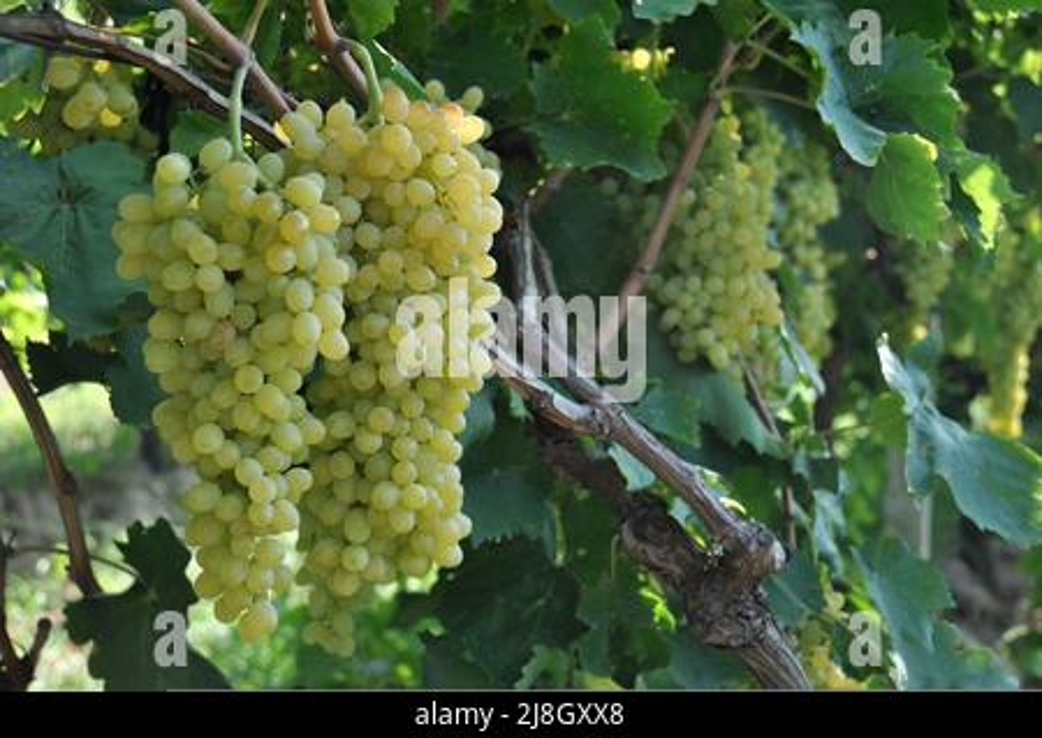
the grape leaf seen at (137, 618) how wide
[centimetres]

9.5

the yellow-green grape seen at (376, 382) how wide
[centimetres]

10.3

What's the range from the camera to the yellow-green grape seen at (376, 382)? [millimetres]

1105

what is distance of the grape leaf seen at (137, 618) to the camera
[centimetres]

147.4

